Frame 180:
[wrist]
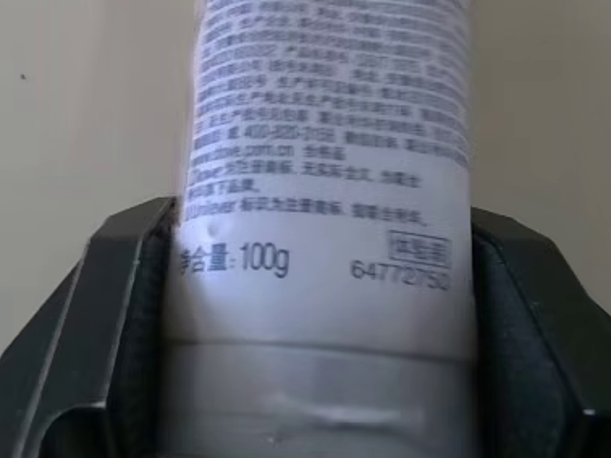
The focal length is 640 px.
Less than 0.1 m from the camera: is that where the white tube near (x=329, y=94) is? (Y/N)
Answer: Y
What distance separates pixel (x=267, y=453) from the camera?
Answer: Estimated at 0.068 m.
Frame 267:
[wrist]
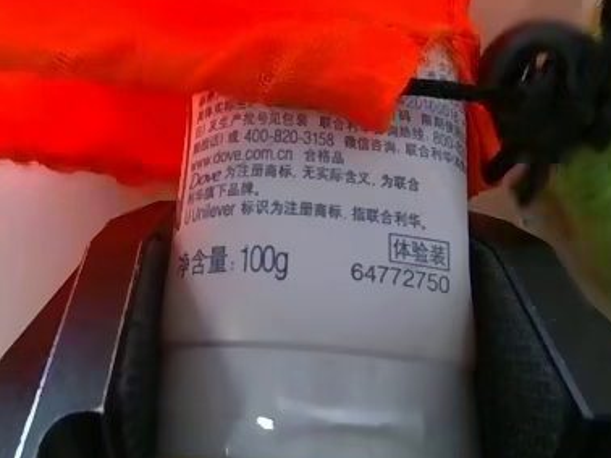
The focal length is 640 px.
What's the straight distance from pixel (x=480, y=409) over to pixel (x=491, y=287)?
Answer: About 0.014 m.
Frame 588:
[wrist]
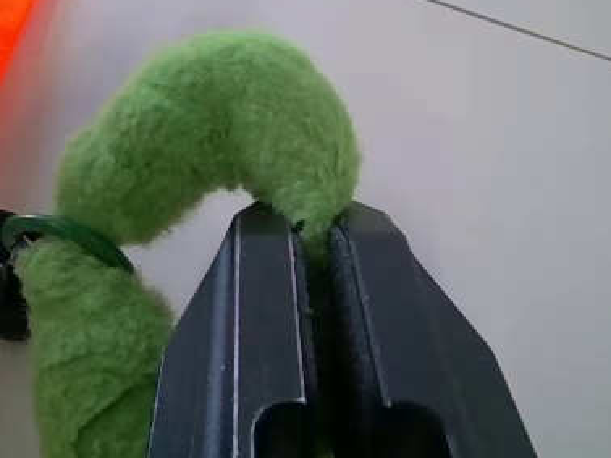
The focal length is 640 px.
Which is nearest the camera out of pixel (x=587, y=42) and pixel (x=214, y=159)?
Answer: Pixel (x=214, y=159) is nearer the lens.
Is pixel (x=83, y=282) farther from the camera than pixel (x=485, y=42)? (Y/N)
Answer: N
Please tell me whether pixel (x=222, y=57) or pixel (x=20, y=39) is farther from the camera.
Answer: That's pixel (x=20, y=39).
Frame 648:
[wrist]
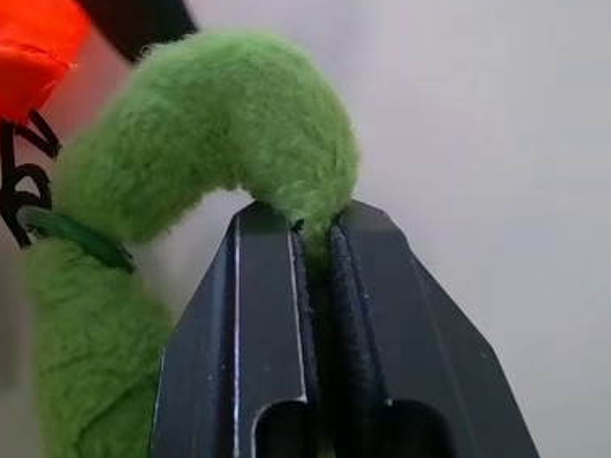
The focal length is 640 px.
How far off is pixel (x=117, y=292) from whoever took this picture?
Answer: About 0.091 m from the camera.
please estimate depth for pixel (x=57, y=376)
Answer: It's roughly 0.083 m from the lens.
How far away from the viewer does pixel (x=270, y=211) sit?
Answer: Maybe 0.091 m.
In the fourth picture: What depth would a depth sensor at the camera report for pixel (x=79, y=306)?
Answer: About 0.088 m from the camera.
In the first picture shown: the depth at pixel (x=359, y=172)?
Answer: Looks like 0.076 m.
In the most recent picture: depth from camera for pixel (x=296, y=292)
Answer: Estimated at 0.072 m.
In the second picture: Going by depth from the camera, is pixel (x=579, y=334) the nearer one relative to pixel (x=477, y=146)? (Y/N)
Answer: Y
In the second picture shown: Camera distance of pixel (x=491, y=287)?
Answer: The depth is 0.076 m.
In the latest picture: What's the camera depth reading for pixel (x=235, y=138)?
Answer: 0.093 m, roughly.
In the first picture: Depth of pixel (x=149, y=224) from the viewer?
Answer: 0.079 m, roughly.
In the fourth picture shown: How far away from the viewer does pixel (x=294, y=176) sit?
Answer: Roughly 0.089 m from the viewpoint.
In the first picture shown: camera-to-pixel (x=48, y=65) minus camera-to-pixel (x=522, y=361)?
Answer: by 0.046 m
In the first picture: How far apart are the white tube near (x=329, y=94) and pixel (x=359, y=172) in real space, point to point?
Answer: Around 0.011 m, point to point.
